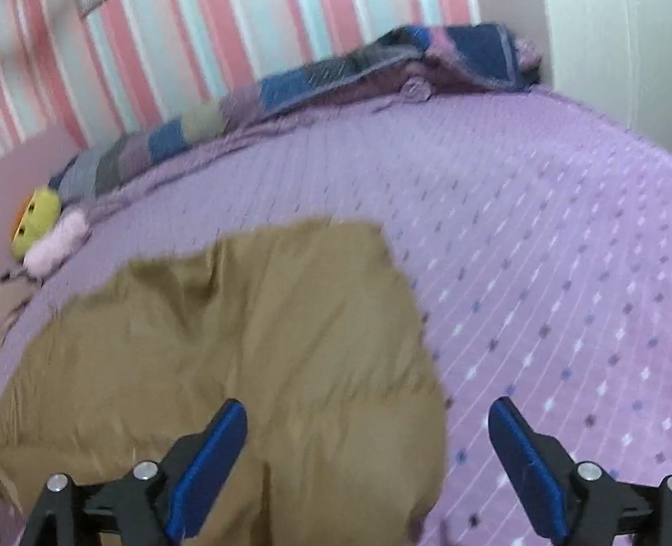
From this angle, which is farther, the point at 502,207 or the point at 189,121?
the point at 189,121

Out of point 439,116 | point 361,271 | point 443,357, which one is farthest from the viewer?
point 439,116

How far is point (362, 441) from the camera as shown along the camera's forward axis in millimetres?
159

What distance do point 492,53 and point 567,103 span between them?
343 mm

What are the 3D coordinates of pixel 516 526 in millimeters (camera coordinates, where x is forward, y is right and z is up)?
(163, 119, -169)

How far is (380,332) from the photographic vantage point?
20.6 cm

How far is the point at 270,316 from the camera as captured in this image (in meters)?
0.22

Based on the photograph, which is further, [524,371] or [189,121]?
[189,121]

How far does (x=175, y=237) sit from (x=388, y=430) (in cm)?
68.6

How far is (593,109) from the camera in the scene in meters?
0.73

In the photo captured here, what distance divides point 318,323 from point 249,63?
169.7 centimetres

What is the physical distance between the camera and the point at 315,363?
0.624ft

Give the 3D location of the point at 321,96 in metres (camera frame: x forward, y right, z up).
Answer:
(1.107, -0.062, 0.620)

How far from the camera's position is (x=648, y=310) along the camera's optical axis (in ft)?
0.81

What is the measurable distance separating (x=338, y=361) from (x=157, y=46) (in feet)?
6.30

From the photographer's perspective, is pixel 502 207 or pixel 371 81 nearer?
pixel 502 207

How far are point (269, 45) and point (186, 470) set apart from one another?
5.864ft

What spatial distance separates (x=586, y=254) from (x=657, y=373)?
7.07 inches

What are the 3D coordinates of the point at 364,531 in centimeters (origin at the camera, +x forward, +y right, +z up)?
(13.0, 1.1, -12.1)

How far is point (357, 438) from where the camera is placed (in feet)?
0.53

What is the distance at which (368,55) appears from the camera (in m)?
1.06

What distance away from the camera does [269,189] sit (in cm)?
75.4

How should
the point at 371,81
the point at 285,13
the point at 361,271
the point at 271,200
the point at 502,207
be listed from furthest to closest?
the point at 285,13, the point at 371,81, the point at 271,200, the point at 502,207, the point at 361,271
